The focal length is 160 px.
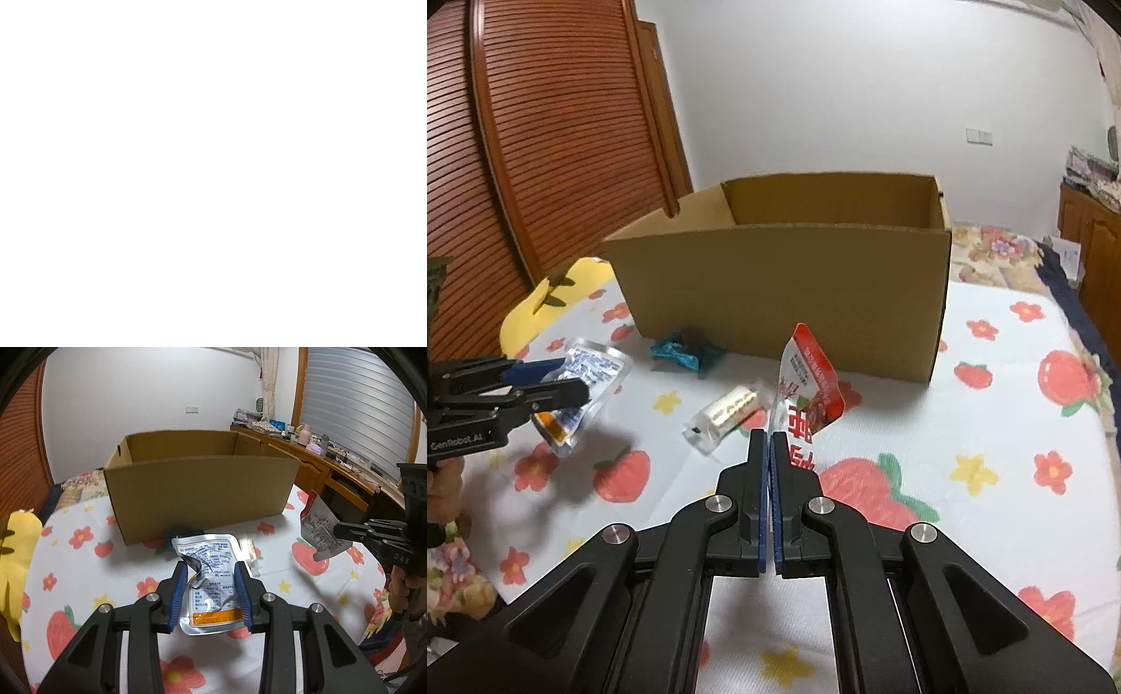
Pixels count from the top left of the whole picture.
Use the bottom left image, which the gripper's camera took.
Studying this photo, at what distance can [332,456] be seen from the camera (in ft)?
3.880

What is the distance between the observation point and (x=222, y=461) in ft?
0.624

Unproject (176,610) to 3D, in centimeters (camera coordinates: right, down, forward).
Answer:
(-1.9, 4.6, 7.8)

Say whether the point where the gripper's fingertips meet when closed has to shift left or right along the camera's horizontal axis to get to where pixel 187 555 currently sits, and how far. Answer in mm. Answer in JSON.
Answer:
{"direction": "left", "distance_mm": 19}

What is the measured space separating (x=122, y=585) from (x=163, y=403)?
2027 millimetres

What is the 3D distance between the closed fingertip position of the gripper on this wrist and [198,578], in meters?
0.020

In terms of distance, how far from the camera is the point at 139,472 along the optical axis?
0.525ft

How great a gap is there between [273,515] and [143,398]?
1947mm

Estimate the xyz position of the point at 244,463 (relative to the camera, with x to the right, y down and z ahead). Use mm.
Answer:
(42, -81, 204)

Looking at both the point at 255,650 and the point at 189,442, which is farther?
the point at 189,442

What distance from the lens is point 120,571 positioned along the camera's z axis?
0.187m

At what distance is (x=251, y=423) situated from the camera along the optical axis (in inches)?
65.96

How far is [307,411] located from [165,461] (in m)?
2.073

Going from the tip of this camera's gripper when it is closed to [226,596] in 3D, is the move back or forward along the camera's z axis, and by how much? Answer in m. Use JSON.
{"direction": "back", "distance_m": 0.022}

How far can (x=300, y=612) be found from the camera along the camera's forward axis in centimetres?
6.5

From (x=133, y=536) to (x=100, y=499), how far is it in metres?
0.185

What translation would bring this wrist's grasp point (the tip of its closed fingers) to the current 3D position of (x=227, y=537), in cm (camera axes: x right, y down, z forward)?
(1.3, -2.3, 1.5)

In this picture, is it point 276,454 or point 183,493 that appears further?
point 276,454

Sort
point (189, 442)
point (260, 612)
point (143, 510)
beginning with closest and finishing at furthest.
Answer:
point (260, 612)
point (143, 510)
point (189, 442)

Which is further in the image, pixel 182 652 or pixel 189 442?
pixel 189 442

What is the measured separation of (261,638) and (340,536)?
0.146 metres

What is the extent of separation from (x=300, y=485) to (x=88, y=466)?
2357 mm

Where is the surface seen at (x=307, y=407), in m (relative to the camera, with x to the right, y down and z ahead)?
(1.115, -1.375, 1.314)

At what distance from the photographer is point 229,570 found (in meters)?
0.122

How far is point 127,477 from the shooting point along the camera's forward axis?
158 millimetres

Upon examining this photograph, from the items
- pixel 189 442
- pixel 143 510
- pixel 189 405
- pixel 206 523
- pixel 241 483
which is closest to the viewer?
pixel 143 510

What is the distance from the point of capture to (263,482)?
0.798 feet
